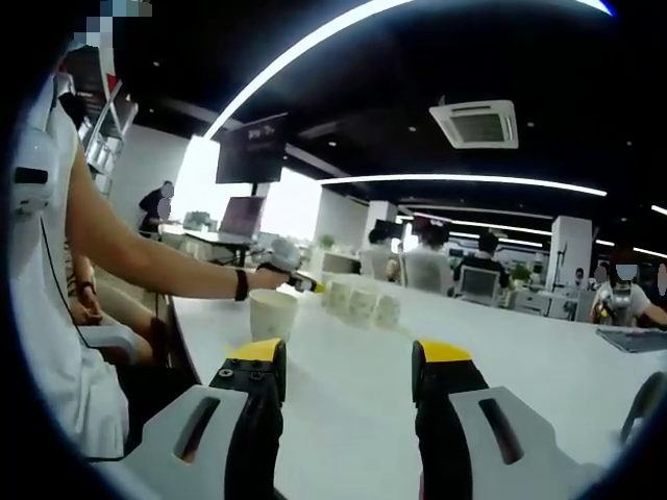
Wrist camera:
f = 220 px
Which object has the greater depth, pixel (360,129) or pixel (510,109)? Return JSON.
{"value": "pixel (360,129)"}
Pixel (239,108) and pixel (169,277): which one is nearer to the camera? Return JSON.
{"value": "pixel (169,277)"}
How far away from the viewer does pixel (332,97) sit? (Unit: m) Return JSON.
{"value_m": 2.66}
